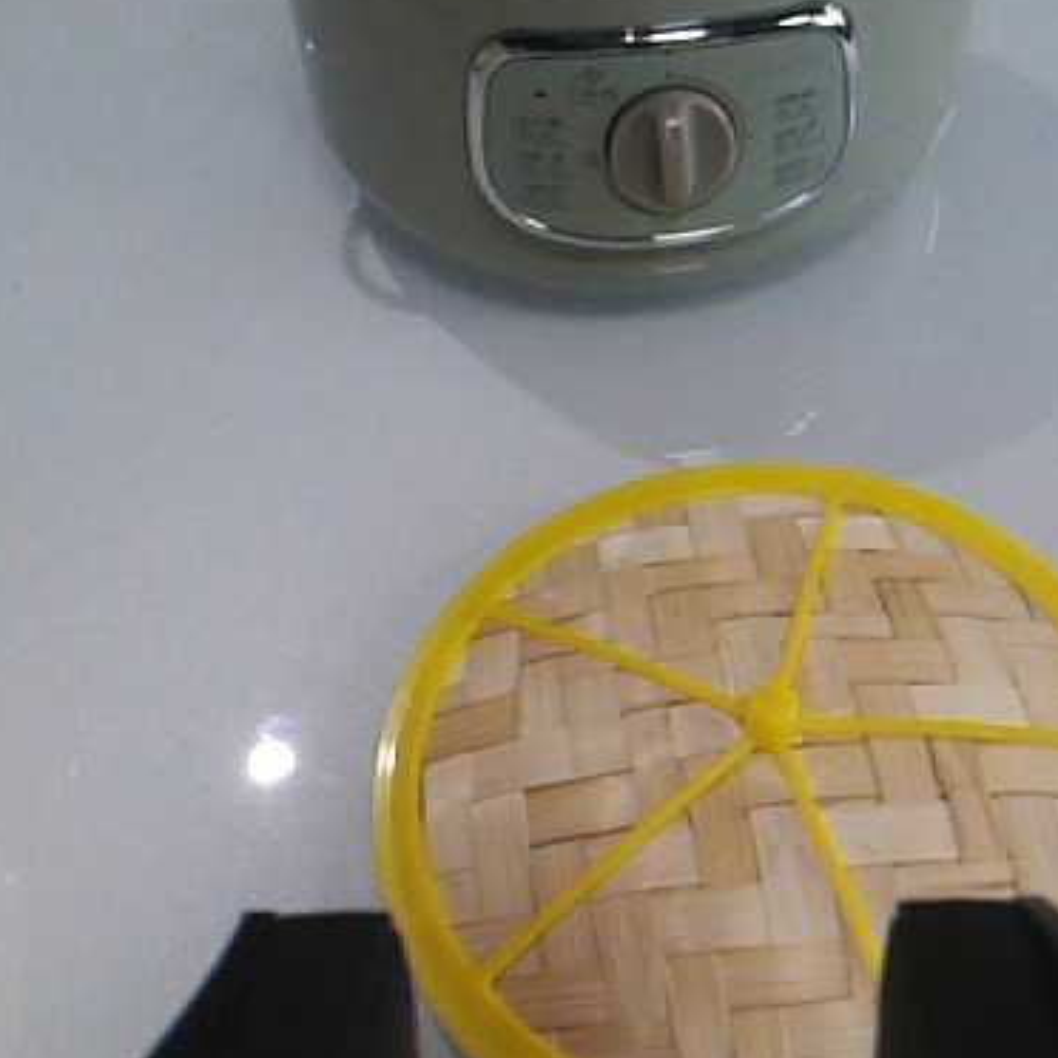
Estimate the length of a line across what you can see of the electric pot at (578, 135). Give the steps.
Physical span ≈ 21.5 cm
Edges: (328, 135), (937, 135)
Apparent span = 937 - 328 = 609 px
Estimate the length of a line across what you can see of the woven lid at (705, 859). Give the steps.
Physical span ≈ 22.0 cm
Edges: (471, 1052), (1056, 573)
Apparent span = sqrt((1056 - 471)^2 + (1052 - 573)^2) = 756 px
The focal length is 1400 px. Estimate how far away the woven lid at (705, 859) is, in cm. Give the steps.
Distance = focal length * physical span / apparent span = 1400 * 22.0 / 756 = 40.7 cm
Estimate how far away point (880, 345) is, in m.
0.507
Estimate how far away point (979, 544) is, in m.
0.428
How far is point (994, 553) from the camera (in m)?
0.426
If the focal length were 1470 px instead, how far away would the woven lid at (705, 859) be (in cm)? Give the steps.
Distance = focal length * physical span / apparent span = 1470 * 22.0 / 756 = 42.8 cm
